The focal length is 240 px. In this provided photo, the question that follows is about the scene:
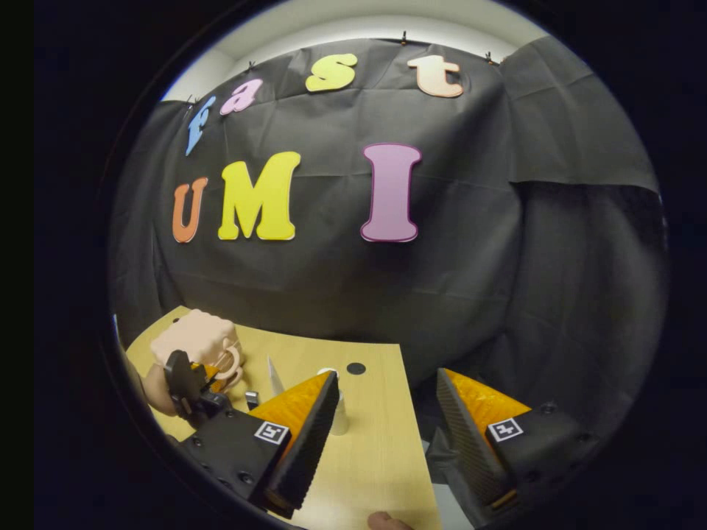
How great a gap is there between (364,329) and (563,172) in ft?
2.811

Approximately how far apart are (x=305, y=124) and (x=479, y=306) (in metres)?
0.936

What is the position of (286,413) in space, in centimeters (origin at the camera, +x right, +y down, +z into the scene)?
(-3.4, 7.5, 8.8)

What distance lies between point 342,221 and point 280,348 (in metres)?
0.511

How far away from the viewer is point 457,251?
2.381ft

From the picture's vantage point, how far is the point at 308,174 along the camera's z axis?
71.1cm

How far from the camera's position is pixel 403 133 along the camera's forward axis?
66.2cm

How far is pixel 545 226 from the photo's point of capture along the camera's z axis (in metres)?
0.574

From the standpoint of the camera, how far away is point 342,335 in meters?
0.806

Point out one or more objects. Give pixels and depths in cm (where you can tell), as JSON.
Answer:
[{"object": "tube", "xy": [275, 375]}, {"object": "table", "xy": [373, 456], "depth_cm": 33.6}, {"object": "suitcase", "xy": [192, 337]}]

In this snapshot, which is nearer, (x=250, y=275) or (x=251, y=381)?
(x=251, y=381)

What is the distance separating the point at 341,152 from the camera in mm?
690

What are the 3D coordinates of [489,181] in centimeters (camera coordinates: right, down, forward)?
(44.2, -33.4, 67.7)

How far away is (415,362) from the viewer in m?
0.807

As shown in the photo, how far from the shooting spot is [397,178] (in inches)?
27.12

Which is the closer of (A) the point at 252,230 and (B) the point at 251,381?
(B) the point at 251,381

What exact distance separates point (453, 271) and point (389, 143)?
51.7cm
